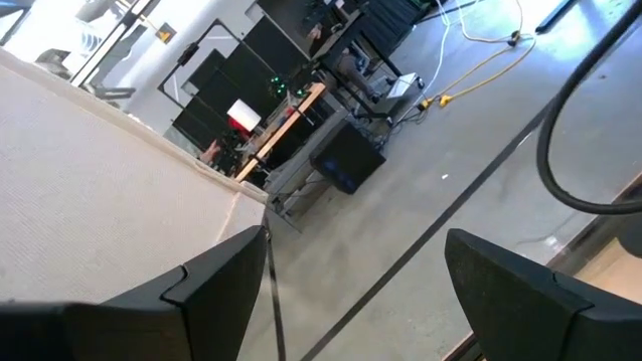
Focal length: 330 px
[request] What's the camera depth reading for point x=465, y=65?
[reply] 9.5 ft
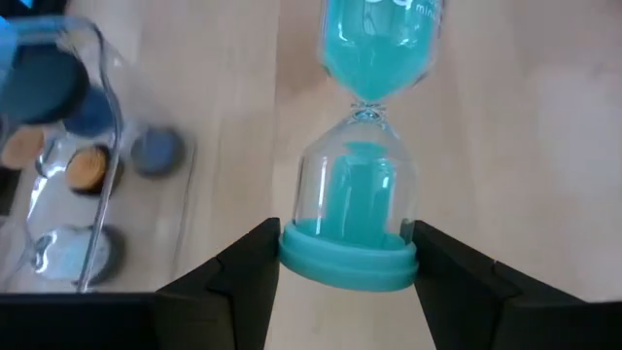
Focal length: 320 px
[request] What's the camera depth reading for point x=470, y=301?
[reply] 0.2 ft
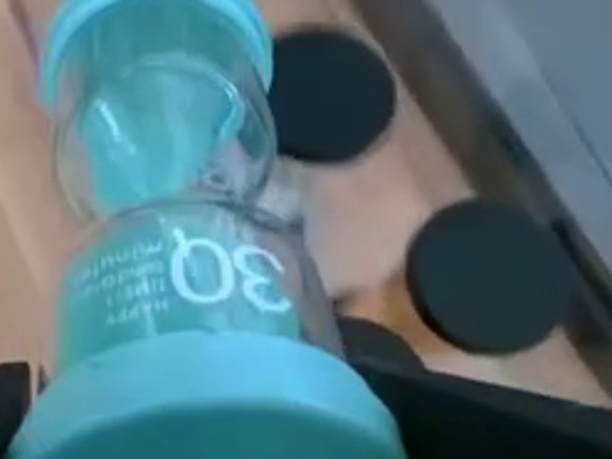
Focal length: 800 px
[request] What's the camera depth reading for point x=526, y=240?
[reply] 0.8 ft
